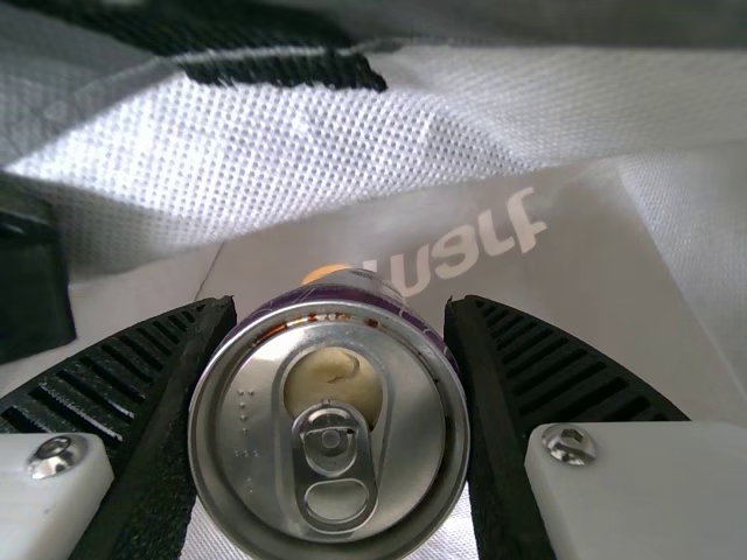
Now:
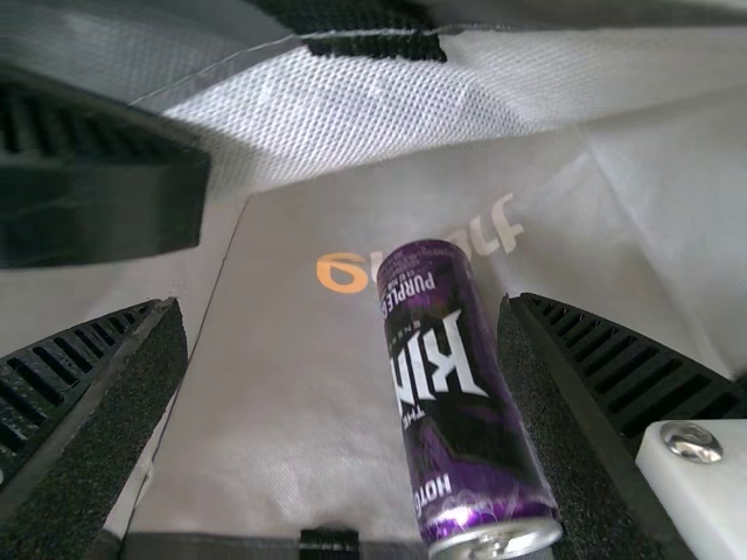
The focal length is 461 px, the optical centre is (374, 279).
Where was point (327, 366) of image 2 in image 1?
hidden
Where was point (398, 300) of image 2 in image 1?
hidden
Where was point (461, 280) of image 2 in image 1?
hidden
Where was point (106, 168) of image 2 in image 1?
out of view
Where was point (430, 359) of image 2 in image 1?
hidden
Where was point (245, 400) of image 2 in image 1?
hidden
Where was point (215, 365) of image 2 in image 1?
hidden
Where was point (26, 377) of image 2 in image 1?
on the gripper
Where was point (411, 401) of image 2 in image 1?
hidden
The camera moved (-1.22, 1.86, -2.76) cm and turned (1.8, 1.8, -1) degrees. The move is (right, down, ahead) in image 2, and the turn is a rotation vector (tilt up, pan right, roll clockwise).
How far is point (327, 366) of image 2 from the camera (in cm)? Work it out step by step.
In image 1: hidden, so can't triangulate
Estimated depth ≈ 26.0 cm
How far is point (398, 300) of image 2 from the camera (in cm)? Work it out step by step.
In image 1: hidden, so can't triangulate
Estimated depth ≈ 24.4 cm
